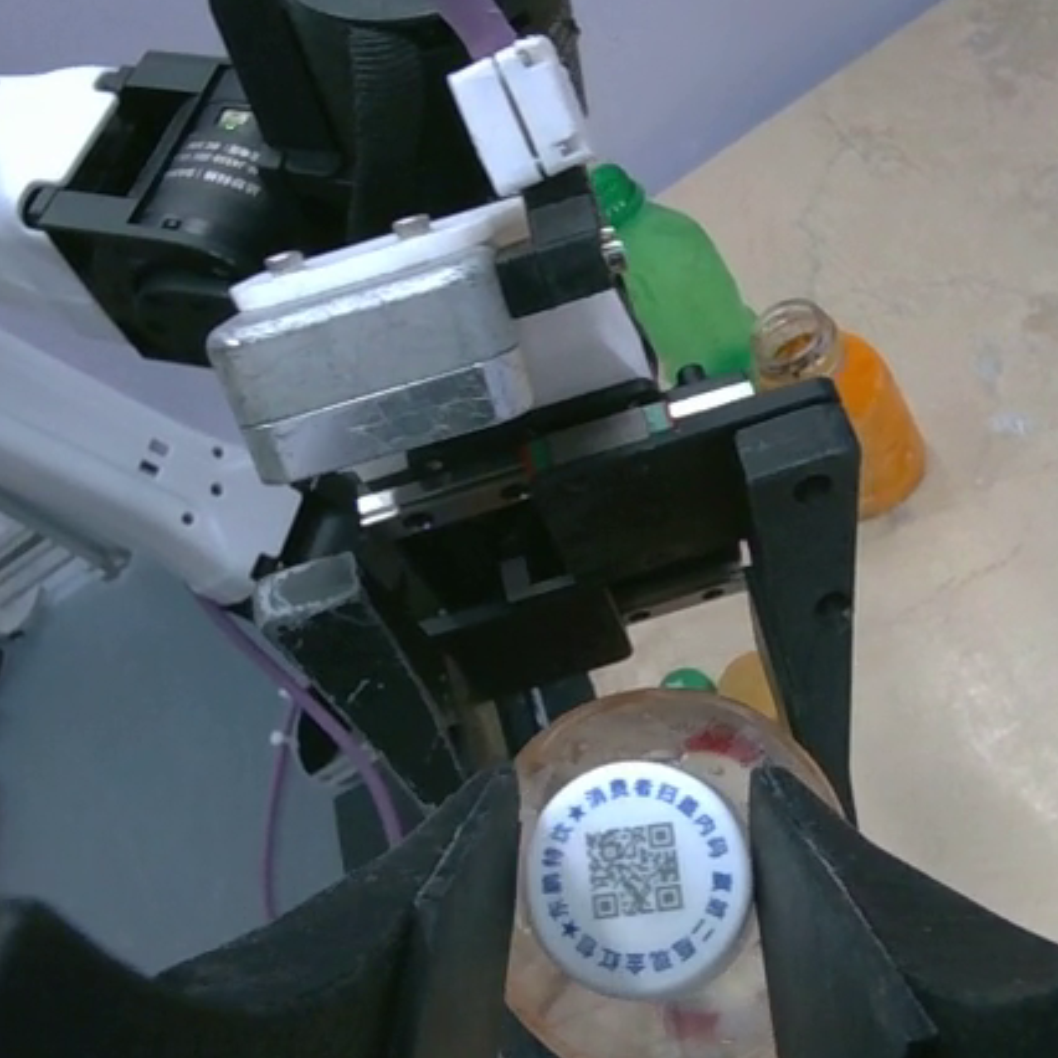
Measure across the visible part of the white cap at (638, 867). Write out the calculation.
Physical span ≈ 2.7 cm
Opposite edges: (638, 763), (638, 999)
Apparent span = 999 − 763 = 236 px
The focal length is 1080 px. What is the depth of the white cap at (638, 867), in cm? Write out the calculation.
Depth = focal length × physical span ÷ apparent span = 1080 × 2.7 ÷ 236 = 12.4 cm
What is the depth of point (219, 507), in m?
0.482
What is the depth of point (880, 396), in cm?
48.7
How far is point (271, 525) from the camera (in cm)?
49.7
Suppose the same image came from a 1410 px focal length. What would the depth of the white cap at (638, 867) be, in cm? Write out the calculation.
Depth = focal length × physical span ÷ apparent span = 1410 × 2.7 ÷ 236 = 16.1 cm
